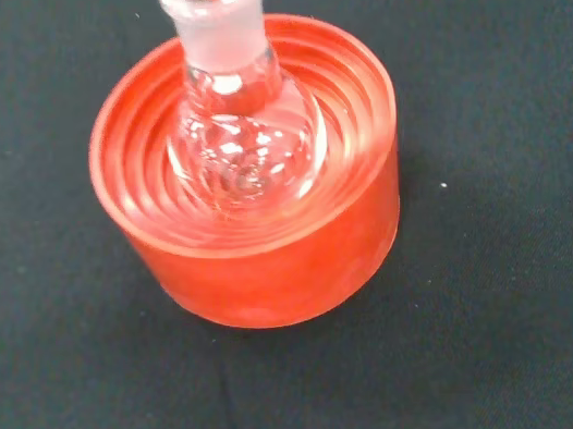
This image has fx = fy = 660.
Question: What is the distance between the spot at pixel column 45, row 172 and the spot at pixel column 107, row 188, measured point to point? In cm, please. Round it. Number only.
Answer: 8

Question: Give me the depth of the spot at pixel column 143, row 154. In cm, please. Round it. Number only.
Answer: 21

Question: Is the spot at pixel column 107, row 188 nearer to the point the photo was taken from than the spot at pixel column 71, row 222?
Answer: Yep

Question: How far away does the spot at pixel column 222, row 286 sit from the point where this was shot? In cm, please. Round it. Number only.
Answer: 19

Question: how far away is the spot at pixel column 195, row 252 from the camera in this shot
In cm, please. Round it. Number only.
Answer: 18

Question: depth of the spot at pixel column 45, row 172
In cm, please. Round it. Number only.
Answer: 26

Question: Can you measure the spot at pixel column 222, row 286 to the spot at pixel column 214, row 16? In cm, please. Round it. Number only.
Answer: 7

